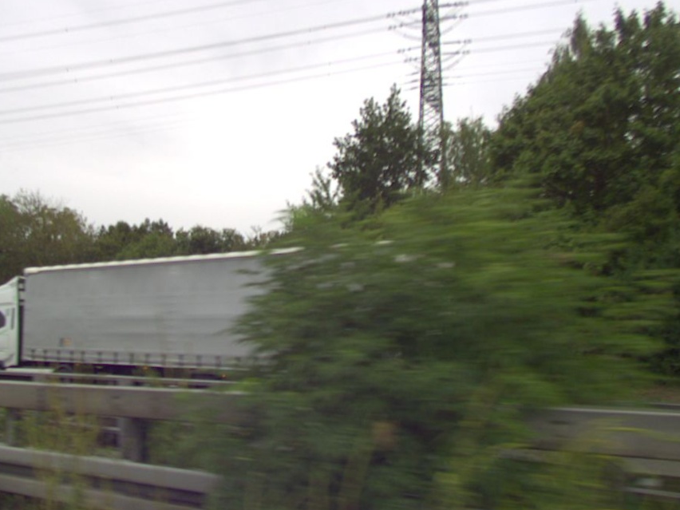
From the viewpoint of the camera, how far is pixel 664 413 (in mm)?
3220

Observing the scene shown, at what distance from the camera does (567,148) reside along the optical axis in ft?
95.1

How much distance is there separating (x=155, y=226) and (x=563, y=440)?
219 feet

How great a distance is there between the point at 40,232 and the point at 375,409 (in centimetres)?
6839

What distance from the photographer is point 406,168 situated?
2079 inches

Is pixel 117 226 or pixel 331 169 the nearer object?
pixel 331 169

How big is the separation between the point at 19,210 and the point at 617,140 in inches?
2027

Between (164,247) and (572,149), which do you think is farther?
(164,247)

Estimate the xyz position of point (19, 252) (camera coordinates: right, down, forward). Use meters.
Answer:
(-26.76, -0.35, 63.50)

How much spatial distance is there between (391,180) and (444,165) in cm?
344

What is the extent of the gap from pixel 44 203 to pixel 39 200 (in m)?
1.14

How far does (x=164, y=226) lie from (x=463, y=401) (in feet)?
213

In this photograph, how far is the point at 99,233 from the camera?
7011 cm

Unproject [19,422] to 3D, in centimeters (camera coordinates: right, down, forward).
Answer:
(-296, 150, 693)

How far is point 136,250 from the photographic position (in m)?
64.5

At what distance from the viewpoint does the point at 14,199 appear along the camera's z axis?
66601 millimetres

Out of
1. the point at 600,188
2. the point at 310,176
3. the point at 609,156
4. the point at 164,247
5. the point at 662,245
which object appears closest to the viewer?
the point at 662,245

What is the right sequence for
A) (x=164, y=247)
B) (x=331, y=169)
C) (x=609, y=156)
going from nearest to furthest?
1. (x=609, y=156)
2. (x=331, y=169)
3. (x=164, y=247)

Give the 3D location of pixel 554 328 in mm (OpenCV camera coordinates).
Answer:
(964, 337, 3888)

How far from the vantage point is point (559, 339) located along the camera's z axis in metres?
3.66

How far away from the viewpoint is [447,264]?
404 centimetres

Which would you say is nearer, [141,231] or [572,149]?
[572,149]

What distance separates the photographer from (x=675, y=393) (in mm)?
3650
